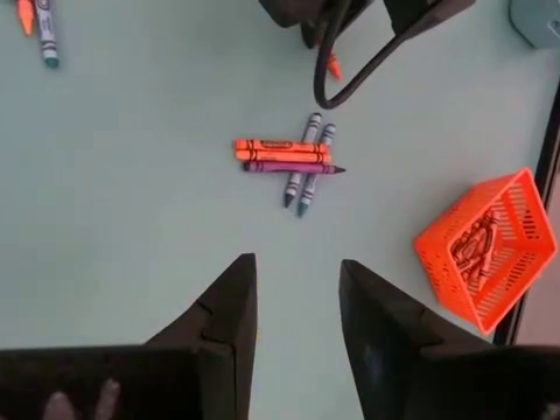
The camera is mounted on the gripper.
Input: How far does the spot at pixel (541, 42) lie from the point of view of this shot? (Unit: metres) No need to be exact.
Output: 0.48 metres
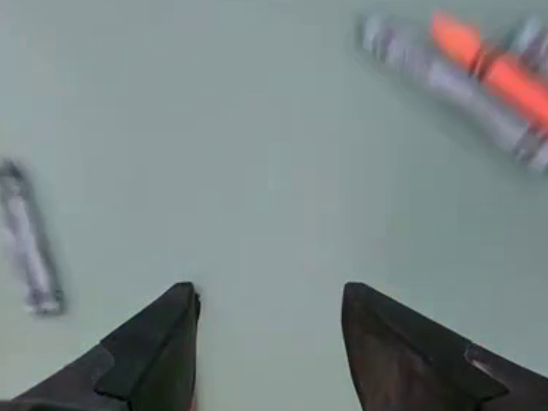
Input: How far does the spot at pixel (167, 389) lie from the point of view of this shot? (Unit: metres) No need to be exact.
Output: 0.07 metres
